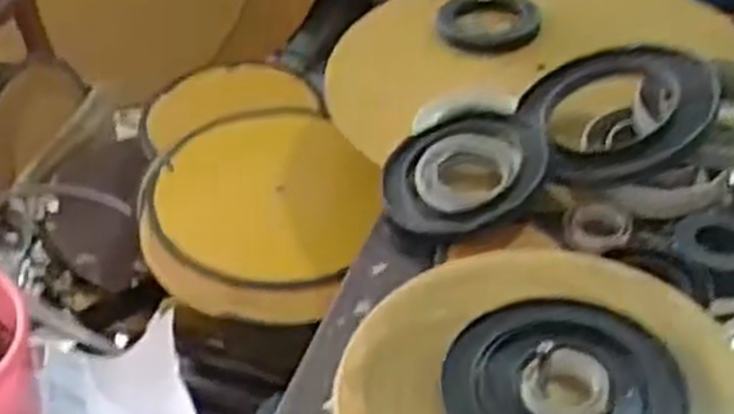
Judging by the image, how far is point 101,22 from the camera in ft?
7.897

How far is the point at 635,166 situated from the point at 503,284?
0.249m

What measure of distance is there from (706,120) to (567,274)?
256 millimetres

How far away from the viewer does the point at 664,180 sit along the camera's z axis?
862 millimetres

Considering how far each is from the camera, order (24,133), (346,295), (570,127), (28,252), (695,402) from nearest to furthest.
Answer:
1. (695,402)
2. (346,295)
3. (570,127)
4. (28,252)
5. (24,133)

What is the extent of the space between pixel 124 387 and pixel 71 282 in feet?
0.672

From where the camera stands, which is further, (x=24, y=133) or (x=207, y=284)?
(x=24, y=133)

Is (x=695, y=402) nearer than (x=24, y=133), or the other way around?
(x=695, y=402)

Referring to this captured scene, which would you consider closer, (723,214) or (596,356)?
(596,356)

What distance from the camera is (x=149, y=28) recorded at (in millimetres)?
2403

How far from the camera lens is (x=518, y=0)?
114.6 centimetres

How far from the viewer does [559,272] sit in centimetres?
68.5

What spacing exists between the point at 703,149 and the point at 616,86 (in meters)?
0.103

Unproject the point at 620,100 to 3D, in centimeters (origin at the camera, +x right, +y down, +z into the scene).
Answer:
(24.4, -10.1, 91.3)

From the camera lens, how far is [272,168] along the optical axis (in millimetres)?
1101

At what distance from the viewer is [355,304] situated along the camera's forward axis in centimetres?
80.3

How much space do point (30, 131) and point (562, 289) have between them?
2.938ft

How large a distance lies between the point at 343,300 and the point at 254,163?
337 millimetres

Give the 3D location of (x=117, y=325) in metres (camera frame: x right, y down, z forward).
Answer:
(-0.314, 0.150, 1.158)

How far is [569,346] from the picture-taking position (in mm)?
660

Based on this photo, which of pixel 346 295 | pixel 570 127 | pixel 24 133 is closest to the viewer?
pixel 346 295

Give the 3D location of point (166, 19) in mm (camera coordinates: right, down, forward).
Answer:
(-504, -465, 2378)

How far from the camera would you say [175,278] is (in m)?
0.969
